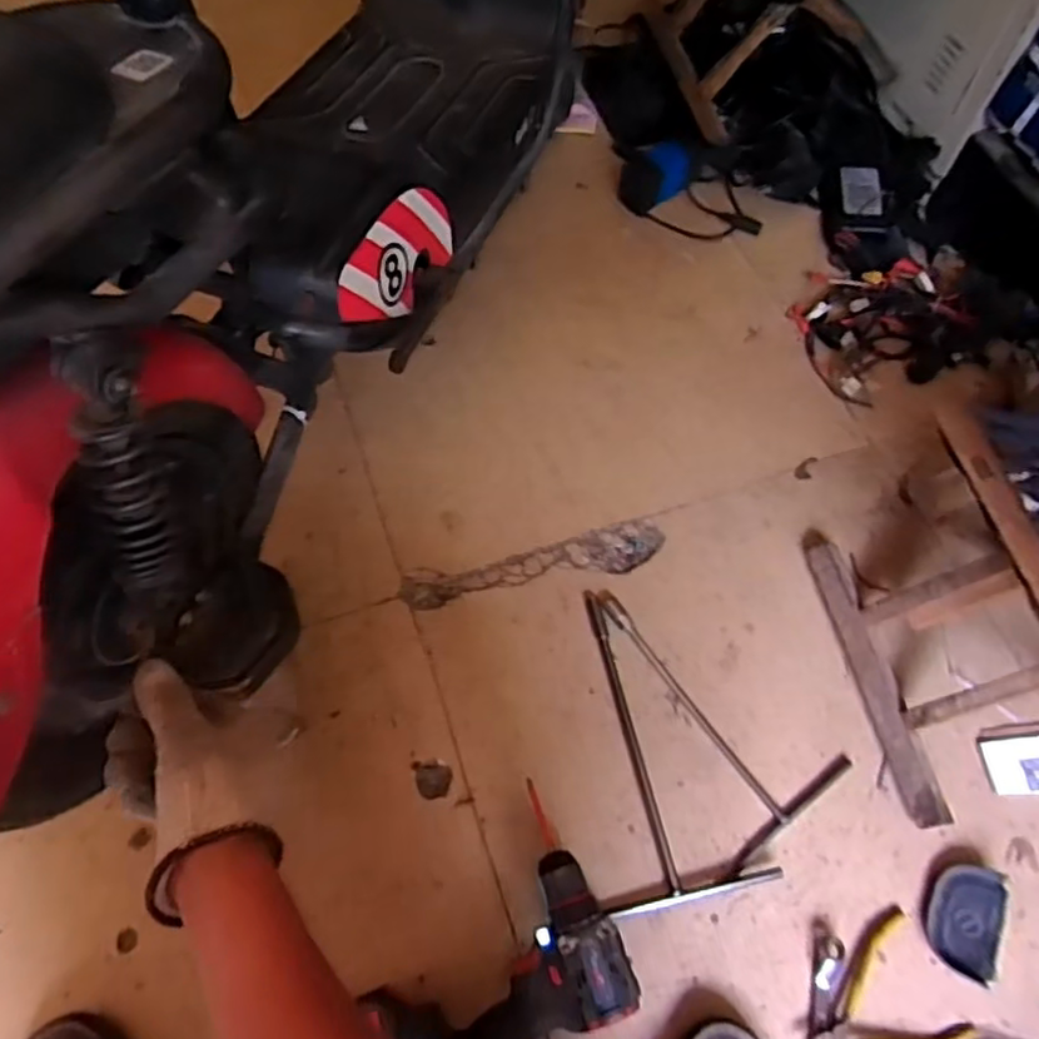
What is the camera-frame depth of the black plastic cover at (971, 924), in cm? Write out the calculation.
Edges: (978, 865), (979, 984)
Actual span parallel to the image plane ~ 10.8 cm
Span in pixels = sqrt((979 - 978)**2 + (984 - 865)**2) = 119 px
Focal length ~ 780 px
Distance = focal length * actual span / span in pixels = 780 * 10.8 / 119 = 70.8 cm
